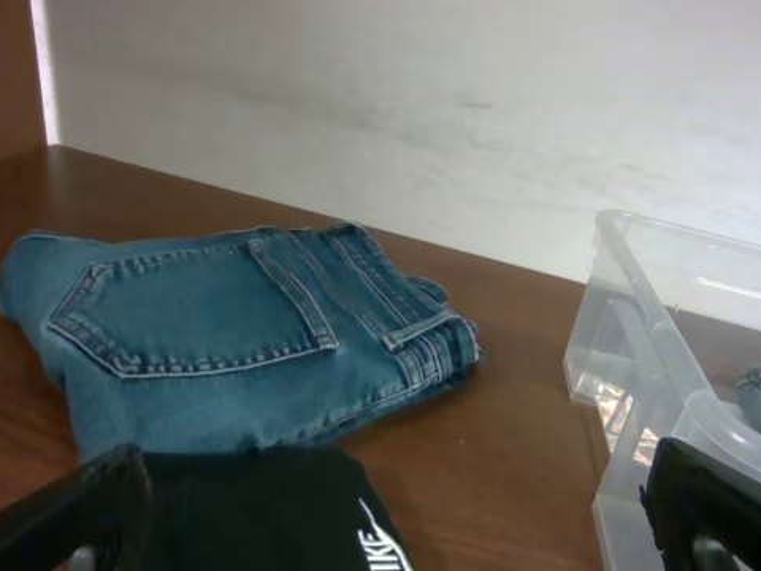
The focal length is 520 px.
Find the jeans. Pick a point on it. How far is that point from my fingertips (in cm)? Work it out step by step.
Where the fingertips would meet: pixel (399, 469), depth: about 9.5 cm
Jeans: pixel (235, 341), depth: about 31.1 cm
Forward = object depth - fingertip depth = 31.1 - 9.5 = 21.6 cm
Right of the fingertips: about -10.2 cm
Down from the fingertips: about -0.1 cm
Distance = sqrt(forward^2 + right^2 + down^2) = sqrt(21.6^2 + (-10.2)^2 + (-0.1)^2) = 23.9 cm
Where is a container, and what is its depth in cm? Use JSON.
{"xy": [707, 306], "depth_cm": 42.6}
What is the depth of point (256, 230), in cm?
43.9
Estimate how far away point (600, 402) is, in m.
0.414
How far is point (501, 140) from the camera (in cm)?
56.9
